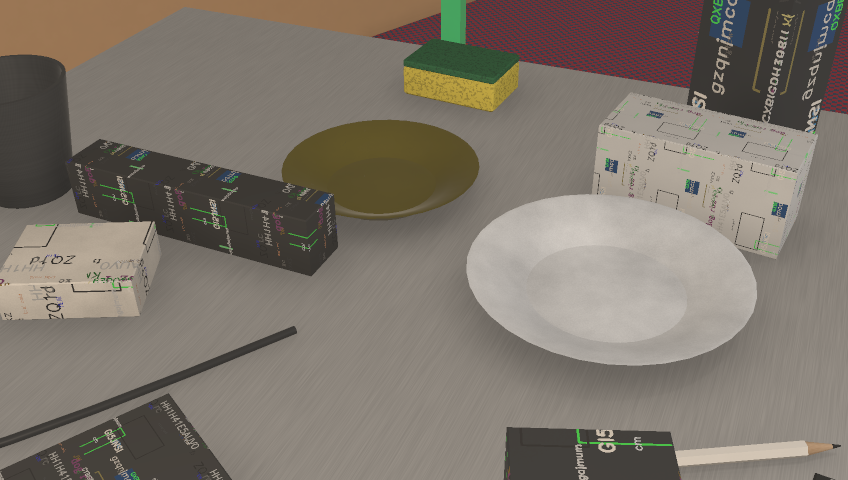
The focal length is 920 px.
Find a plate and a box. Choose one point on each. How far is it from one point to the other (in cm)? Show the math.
Plate: pixel (611, 279), depth ≈ 60.2 cm
Box: pixel (206, 205), depth ≈ 62.0 cm
Offset in the image plane ≈ 27.5 cm
Depth offset = 62.0 - 60.2 = 1.8 cm
Total distance = sqrt(offset in the image plane^2 + depth offset^2) = sqrt(27.5^2 + 1.8^2) = 27.6 cm
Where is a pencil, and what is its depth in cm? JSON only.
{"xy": [750, 453], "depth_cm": 47.3}
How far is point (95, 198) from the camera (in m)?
0.666
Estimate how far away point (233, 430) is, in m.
0.501
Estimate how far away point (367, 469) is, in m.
0.477
